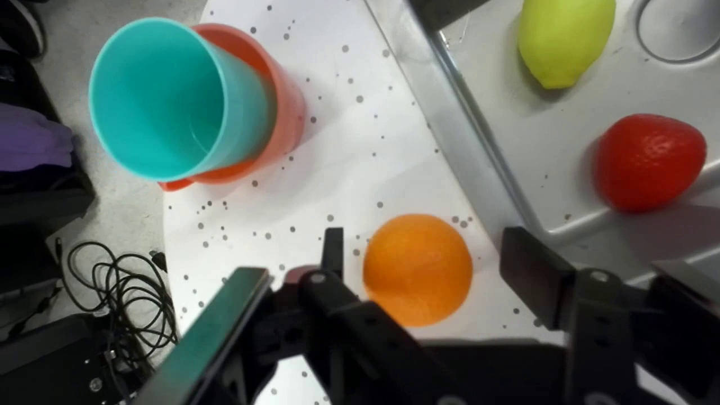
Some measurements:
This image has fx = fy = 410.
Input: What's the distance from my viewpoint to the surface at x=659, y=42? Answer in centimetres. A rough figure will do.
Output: 21 cm
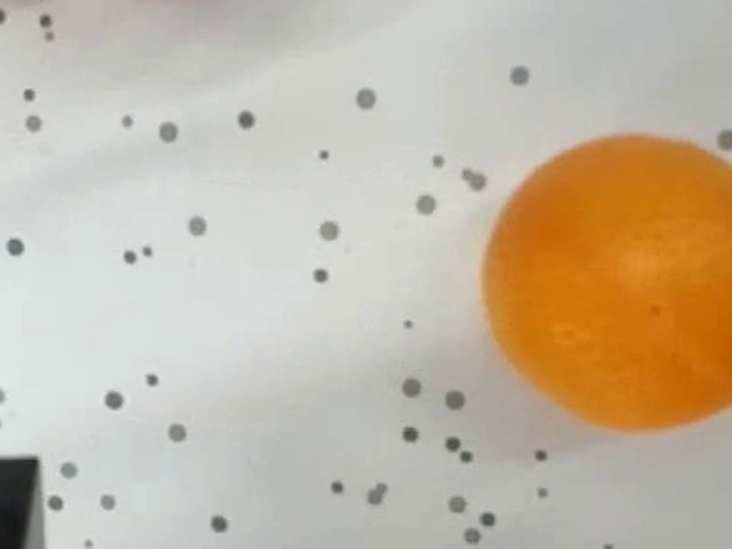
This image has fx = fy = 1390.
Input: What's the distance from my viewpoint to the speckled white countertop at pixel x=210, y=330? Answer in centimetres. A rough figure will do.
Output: 24 cm
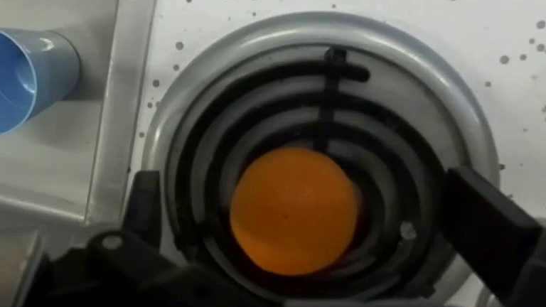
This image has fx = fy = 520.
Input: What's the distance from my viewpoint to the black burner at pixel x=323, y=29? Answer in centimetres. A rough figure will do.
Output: 19 cm
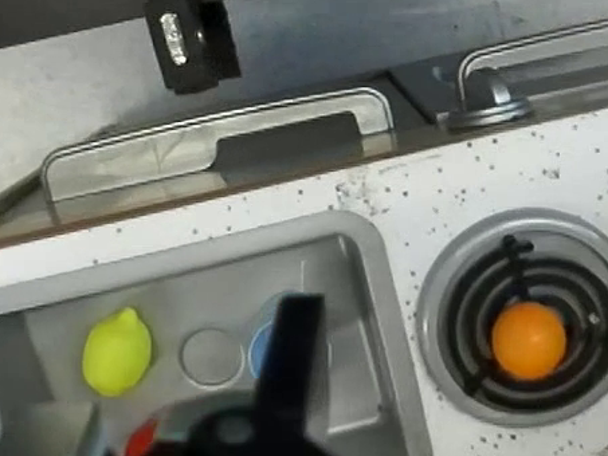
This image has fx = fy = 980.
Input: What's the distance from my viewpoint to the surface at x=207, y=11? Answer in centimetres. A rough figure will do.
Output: 41 cm
